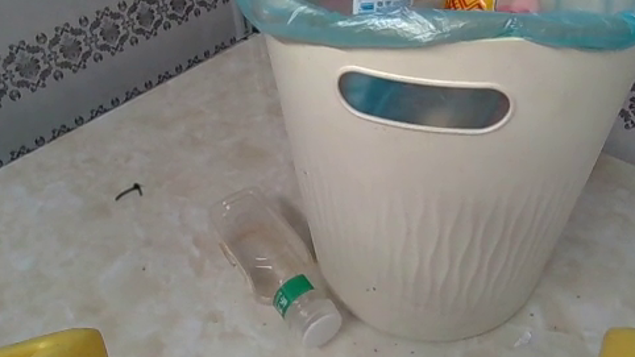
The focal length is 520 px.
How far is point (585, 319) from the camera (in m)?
0.454
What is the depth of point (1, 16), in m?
0.622
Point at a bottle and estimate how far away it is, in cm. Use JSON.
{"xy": [276, 264], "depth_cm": 46.2}
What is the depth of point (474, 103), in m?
0.256
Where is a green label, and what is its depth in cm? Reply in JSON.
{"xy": [295, 285], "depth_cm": 43.1}
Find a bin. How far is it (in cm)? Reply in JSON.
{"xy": [436, 221], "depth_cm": 32.5}
